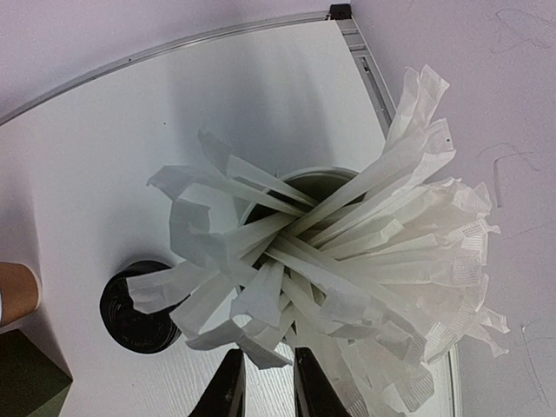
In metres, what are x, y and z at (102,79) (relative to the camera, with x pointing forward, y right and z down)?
(0.325, -0.222, -0.171)

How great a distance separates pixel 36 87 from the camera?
12.57 inches

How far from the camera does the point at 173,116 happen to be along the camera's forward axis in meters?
0.32

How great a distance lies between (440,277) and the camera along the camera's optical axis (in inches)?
3.55

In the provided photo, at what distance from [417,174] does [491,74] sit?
0.642ft

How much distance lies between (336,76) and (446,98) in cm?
13.9

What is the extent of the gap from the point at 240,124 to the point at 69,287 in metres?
0.28

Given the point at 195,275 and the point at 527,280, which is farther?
the point at 527,280

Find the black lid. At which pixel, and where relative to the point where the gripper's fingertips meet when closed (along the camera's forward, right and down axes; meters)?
[129,317], offset (0.163, -0.138, 0.054)

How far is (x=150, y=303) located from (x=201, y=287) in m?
0.02

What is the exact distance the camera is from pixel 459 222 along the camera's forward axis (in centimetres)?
8.4

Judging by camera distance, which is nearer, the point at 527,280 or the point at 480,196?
the point at 480,196

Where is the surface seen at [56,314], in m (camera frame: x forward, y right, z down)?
(0.289, -0.268, 0.130)

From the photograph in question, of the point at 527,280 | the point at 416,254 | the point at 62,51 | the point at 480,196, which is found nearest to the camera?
the point at 480,196

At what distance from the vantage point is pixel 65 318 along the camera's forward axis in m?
0.29

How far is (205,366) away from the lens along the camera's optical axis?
0.957 ft

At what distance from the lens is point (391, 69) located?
32.5 cm

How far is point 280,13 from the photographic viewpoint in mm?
354
